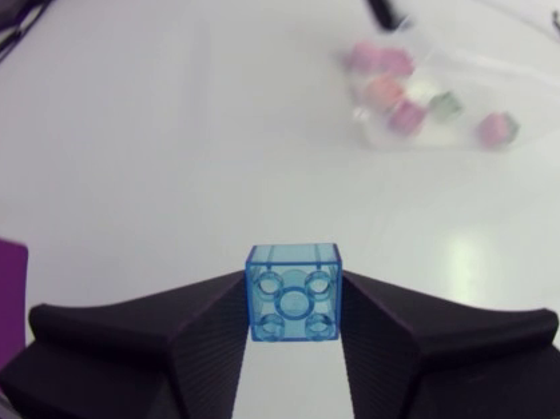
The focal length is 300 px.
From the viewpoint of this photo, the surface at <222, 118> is 12 inches away.
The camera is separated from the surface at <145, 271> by 10 inches.
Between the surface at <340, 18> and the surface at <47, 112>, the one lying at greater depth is the surface at <340, 18>.
